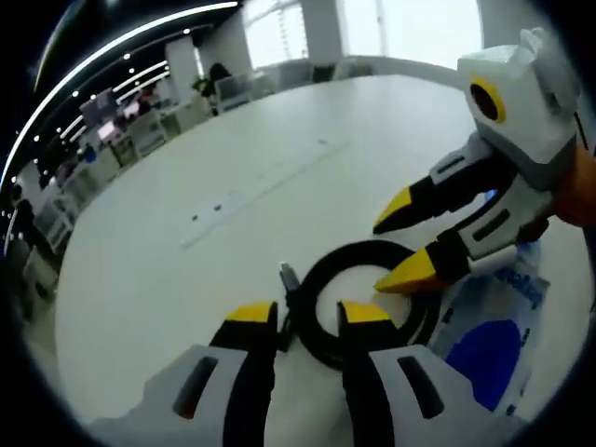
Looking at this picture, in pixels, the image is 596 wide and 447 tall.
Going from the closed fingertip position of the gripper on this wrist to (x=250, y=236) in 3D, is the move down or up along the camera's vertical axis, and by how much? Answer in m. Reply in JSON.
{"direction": "up", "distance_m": 0.033}

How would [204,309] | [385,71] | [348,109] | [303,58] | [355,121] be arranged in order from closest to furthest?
[204,309] → [355,121] → [348,109] → [385,71] → [303,58]

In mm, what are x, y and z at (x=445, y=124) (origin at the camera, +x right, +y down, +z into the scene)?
(349, -236, 363)

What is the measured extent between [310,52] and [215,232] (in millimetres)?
3151

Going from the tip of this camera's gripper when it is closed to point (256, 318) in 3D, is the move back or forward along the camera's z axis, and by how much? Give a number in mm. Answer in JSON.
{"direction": "back", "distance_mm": 34}

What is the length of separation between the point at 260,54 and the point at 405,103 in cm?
382.9

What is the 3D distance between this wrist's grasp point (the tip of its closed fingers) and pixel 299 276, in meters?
0.031

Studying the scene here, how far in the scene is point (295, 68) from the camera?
1.785 metres

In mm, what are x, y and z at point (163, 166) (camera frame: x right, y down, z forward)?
(-363, -133, 395)

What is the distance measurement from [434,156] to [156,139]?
9.397 ft

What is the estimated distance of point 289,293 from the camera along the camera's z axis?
126 millimetres

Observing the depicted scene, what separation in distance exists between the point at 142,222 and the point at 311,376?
1.063 ft

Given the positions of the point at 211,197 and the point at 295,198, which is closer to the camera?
the point at 295,198

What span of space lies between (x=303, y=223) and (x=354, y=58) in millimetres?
2731

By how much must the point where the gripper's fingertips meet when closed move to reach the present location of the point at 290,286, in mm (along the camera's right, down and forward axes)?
(-8, -4, 4)

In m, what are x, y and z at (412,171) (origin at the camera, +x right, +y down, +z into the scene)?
(0.142, -0.063, 0.234)

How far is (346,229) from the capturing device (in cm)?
18.2

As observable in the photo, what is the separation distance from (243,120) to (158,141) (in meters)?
2.364

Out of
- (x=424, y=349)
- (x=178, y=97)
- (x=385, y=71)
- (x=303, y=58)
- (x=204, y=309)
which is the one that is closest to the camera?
(x=424, y=349)

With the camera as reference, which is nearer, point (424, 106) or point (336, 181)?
point (336, 181)

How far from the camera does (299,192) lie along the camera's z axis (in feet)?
0.757

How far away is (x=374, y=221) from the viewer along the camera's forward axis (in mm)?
185

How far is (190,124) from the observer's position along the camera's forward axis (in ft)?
7.008

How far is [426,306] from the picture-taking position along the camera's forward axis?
10.9cm

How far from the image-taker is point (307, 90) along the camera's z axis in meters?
0.736

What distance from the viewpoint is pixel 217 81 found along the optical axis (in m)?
1.683

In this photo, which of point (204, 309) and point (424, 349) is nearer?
point (424, 349)
